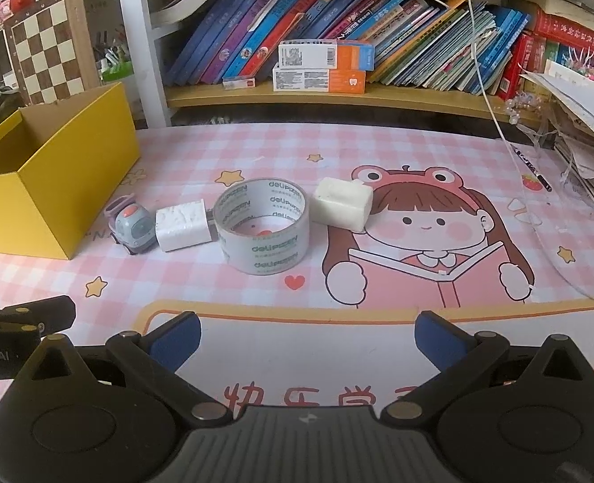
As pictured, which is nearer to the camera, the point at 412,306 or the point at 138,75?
the point at 412,306

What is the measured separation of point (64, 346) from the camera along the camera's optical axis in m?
0.071

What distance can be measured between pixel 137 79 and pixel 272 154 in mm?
278

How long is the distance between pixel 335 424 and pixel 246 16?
22.91 inches

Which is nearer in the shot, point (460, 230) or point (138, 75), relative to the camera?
point (460, 230)

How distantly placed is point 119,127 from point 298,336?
352 mm

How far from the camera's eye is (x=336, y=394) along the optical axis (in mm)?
207

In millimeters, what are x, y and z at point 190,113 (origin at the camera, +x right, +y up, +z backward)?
(-201, 239, -569)

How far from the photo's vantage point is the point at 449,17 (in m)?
0.415

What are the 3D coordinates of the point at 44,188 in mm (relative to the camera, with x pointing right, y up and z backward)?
(-250, 50, -256)

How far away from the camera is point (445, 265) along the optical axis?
0.283m

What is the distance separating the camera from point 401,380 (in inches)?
8.27

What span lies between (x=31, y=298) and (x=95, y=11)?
761mm

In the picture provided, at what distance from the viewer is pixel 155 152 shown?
454 millimetres

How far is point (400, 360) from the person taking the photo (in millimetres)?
221

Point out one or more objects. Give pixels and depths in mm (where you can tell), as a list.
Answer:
- cream block (344, 204): 304 mm
- white charger plug (184, 226): 294 mm
- small grey-purple toy truck (133, 226): 285 mm
- white cable (492, 113)
- clear tape roll (264, 229)
- open yellow cardboard box (46, 188): 258 mm

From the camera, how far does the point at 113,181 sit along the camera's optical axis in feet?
1.252

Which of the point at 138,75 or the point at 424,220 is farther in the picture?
the point at 138,75
